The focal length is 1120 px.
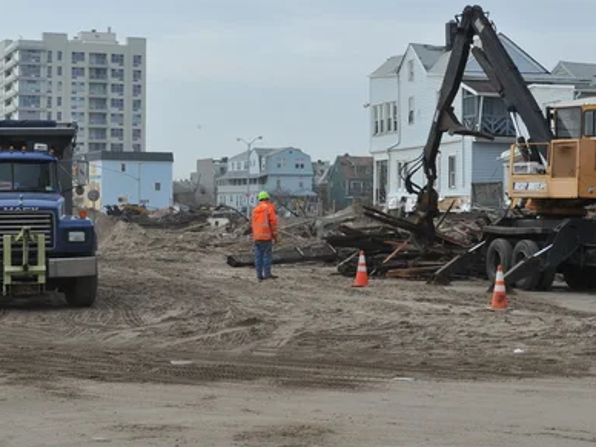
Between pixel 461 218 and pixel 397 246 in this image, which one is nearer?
pixel 397 246

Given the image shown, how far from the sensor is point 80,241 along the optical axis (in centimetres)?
1799

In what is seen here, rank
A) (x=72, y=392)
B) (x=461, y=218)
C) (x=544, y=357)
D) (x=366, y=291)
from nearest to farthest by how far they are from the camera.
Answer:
(x=72, y=392)
(x=544, y=357)
(x=366, y=291)
(x=461, y=218)

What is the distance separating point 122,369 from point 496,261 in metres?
12.9

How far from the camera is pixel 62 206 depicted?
18.8 m

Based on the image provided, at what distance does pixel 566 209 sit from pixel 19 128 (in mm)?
10579

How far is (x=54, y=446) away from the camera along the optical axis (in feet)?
25.4

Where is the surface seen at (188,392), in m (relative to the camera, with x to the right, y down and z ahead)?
(-0.99, 1.53, 10.15)

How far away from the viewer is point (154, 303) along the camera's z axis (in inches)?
750

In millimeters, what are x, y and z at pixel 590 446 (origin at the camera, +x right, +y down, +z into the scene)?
(2028, 1544, 7874)

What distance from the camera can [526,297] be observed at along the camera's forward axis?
20691 mm

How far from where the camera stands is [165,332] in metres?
15.4

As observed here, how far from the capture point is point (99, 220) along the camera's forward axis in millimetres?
57503

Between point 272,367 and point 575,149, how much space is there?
10955mm

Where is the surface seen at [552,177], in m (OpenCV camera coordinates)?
(4.82, -0.88, 21.38)

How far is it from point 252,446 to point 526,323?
28.4 ft

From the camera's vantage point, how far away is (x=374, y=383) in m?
10.8

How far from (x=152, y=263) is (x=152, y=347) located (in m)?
17.3

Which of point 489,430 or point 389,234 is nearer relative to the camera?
point 489,430

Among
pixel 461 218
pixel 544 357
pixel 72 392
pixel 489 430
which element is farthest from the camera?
pixel 461 218

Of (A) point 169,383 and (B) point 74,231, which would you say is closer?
(A) point 169,383

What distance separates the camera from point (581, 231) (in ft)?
69.5

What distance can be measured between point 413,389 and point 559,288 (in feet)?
45.1
